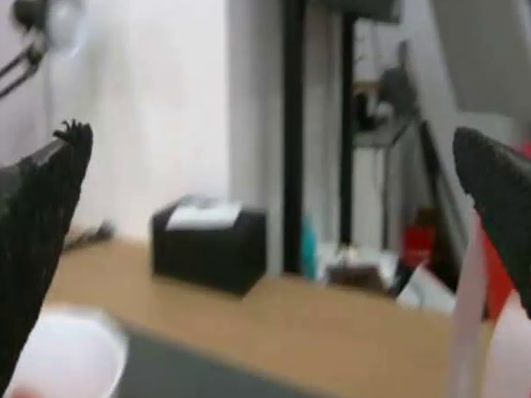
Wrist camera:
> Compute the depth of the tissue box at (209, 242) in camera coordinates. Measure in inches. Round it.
31
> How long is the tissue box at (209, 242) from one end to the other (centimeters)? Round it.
22
